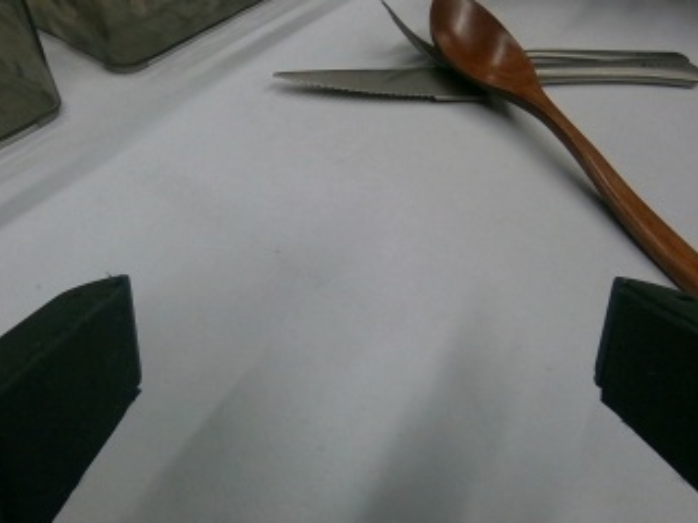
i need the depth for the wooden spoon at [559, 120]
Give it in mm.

196 mm

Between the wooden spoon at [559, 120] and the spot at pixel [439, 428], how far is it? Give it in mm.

138 mm

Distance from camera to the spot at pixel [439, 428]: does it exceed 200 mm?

no

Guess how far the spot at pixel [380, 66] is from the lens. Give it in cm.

22.9 cm

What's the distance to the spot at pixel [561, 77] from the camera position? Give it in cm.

24.1 cm

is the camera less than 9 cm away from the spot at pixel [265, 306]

no

